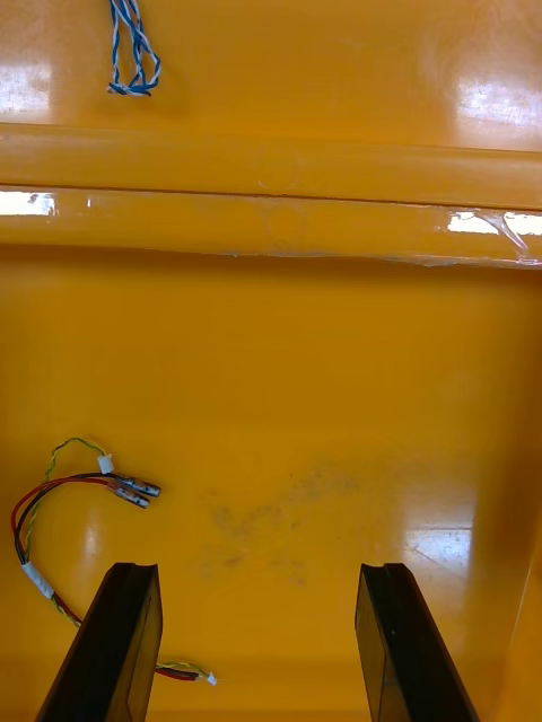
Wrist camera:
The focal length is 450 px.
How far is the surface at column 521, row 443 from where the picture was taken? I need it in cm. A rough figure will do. roughly 22 centimetres
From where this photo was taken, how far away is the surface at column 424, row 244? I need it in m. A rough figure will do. roughly 0.13 metres
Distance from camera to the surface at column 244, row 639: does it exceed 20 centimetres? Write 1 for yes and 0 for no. 1
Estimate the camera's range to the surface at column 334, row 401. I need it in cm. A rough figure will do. roughly 21 centimetres
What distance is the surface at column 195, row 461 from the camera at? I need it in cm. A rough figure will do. roughly 22 centimetres
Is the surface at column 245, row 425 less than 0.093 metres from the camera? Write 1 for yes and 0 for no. 0
